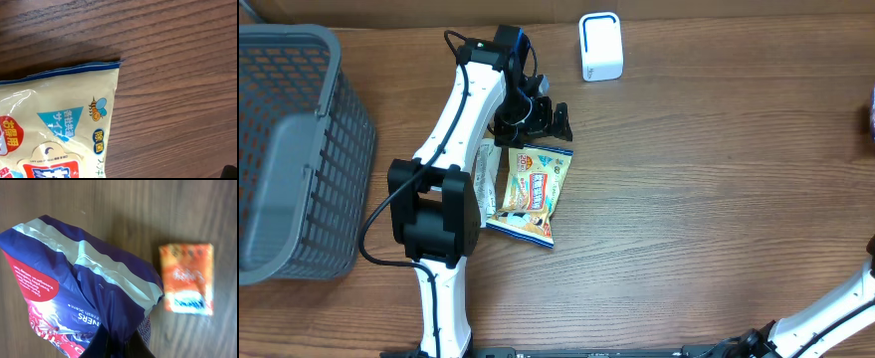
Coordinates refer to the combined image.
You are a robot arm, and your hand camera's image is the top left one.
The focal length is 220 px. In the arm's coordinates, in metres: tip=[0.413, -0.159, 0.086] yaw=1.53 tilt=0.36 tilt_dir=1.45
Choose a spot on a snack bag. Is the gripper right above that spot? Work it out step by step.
Snack bag: at (42, 147)
Where the gripper would land: (68, 108)
Offset right in the picture ≈ -0.022 m
Offset up in the picture ≈ -0.026 m
Picture right, in the arm's axes = (cos(yaw), sin(yaw)) = (cos(1.53), sin(1.53)) = (0.041, 0.999)
Picture up, in the arm's axes = (-sin(yaw), cos(yaw)) = (-0.999, 0.041)
Move = offset right × picture right + offset up × picture up = -0.022 × (0.041, 0.999) + (-0.026) × (-0.999, 0.041) = (0.025, -0.023) m
Goal = tip + move = (0.413, -0.159) + (0.025, -0.023) = (0.438, -0.182) m
Length of the move = √(0.025² + (-0.023)²) = 0.034 m
Lined up (within 0.02 m)? 0.034 ≥ 0.02, so no
